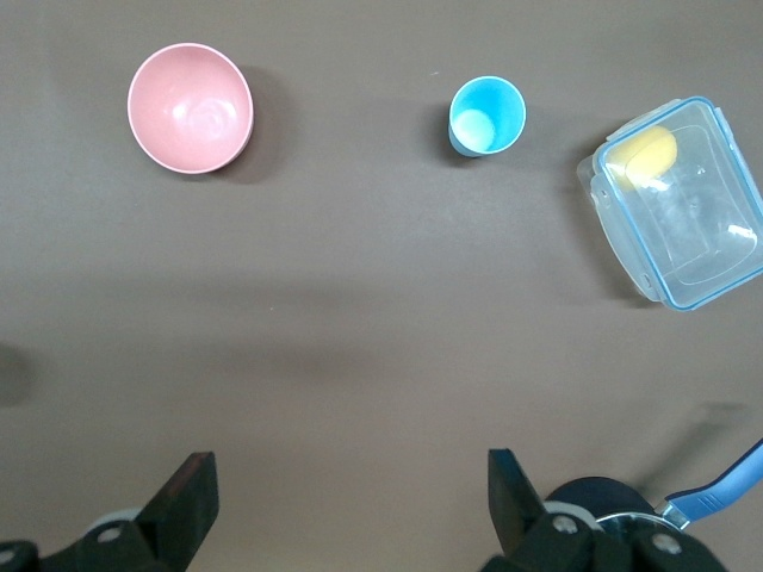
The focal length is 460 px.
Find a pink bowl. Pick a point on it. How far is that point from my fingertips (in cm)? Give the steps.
Where the fingertips would meet: at (353, 455), depth ≈ 16.4 cm
Pink bowl: at (188, 100), depth ≈ 52.0 cm
Forward = object depth − fingertip depth = 52.0 − 16.4 = 35.6 cm
Right of the fingertips ≈ -21.1 cm
Down from the fingertips ≈ -27.2 cm
Distance = √(forward² + right² + down²) = √(35.6² + (-21.1)² + (-27.2)²) = 49.5 cm
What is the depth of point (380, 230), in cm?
55.2
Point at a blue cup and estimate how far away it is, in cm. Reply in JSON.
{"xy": [489, 112], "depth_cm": 52.1}
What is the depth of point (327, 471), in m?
0.587
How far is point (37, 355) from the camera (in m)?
0.573
